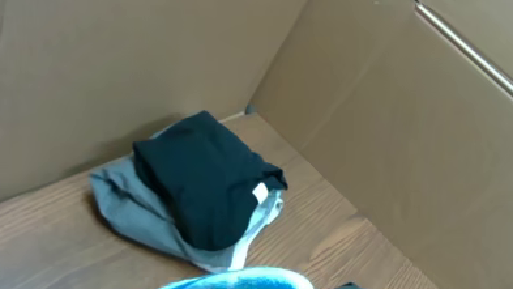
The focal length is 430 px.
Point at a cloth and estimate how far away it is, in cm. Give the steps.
Position in the image: (200, 168)
Edges: (156, 136), (248, 219)
Size in the image = sqrt((248 - 156)**2 + (219 - 136)**2) = 124 px
Real size ~ 20.1 cm
Distance = focal length * real size / size in the image = 430 * 20.1 / 124 = 69.7 cm
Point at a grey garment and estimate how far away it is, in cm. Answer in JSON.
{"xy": [129, 205], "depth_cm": 67.5}
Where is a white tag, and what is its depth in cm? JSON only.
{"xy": [260, 191], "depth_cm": 69.5}
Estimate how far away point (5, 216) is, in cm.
62.1
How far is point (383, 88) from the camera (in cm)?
92.5
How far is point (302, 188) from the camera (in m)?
1.016
